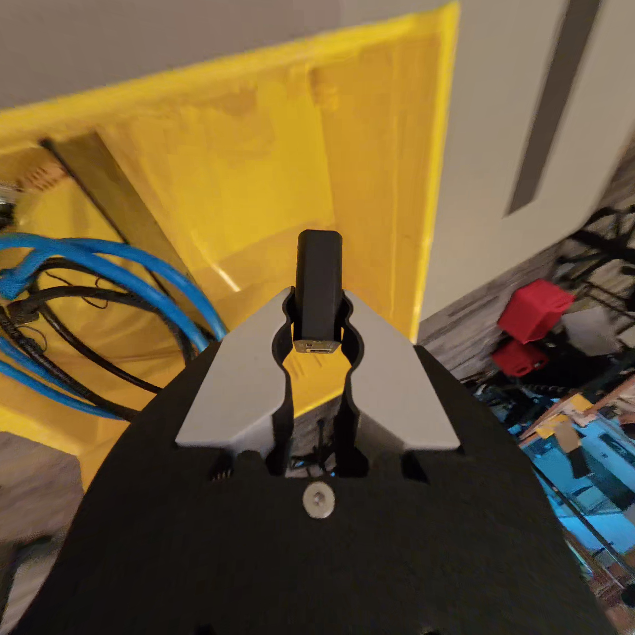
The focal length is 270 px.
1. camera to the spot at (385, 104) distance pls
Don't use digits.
one hundred thirty-one millimetres
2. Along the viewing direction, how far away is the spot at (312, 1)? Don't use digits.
one hundred fifty millimetres
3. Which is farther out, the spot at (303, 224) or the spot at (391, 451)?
the spot at (303, 224)
